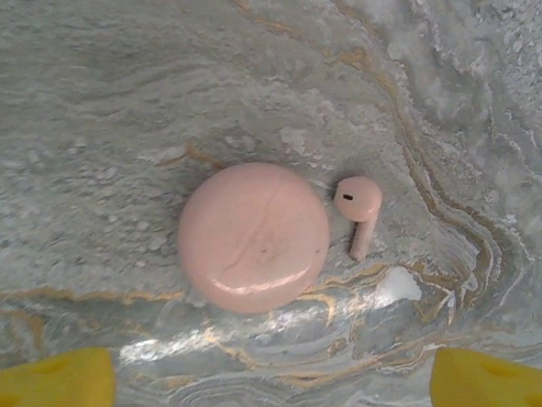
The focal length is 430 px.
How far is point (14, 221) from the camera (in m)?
0.13
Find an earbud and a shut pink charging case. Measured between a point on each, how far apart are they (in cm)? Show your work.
Earbud: at (357, 207), depth ~ 14.9 cm
Shut pink charging case: at (253, 237), depth ~ 13.0 cm
Gap across the image ~ 3.7 cm
Depth gap = 14.9 - 13.0 = 1.9 cm
Total distance = sqrt(gap across the image**2 + depth gap**2) = sqrt(3.7**2 + 1.9**2) = 4.2 cm
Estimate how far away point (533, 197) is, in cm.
18.1
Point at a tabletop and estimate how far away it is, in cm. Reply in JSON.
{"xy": [74, 77], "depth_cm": 12.4}
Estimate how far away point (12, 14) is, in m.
0.12
